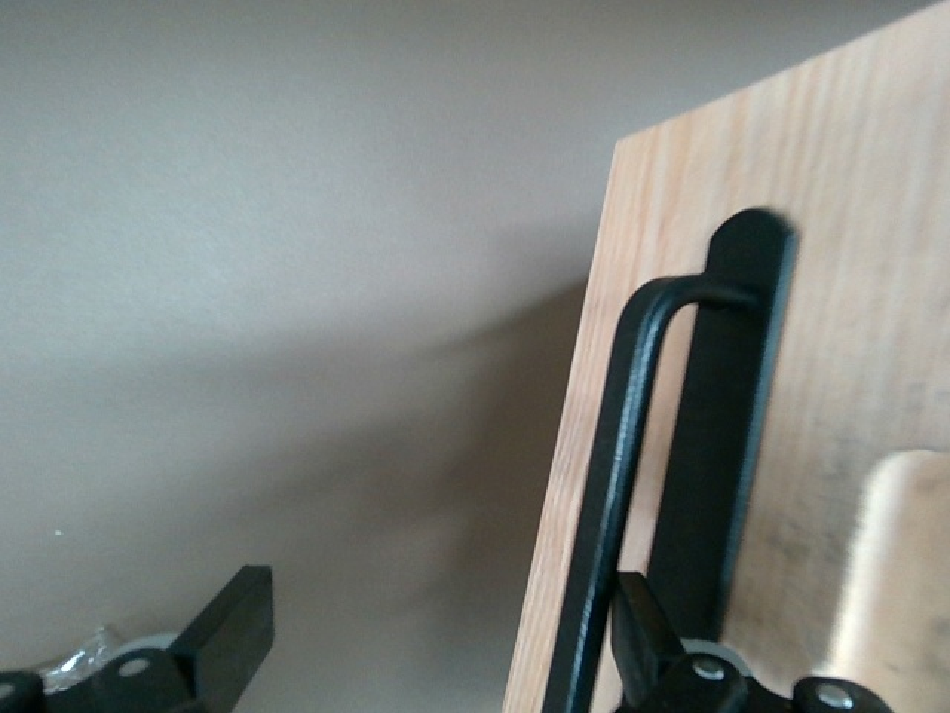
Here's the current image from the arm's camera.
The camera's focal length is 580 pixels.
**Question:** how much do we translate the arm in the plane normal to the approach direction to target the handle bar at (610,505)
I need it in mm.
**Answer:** right 43 millimetres / up 24 millimetres

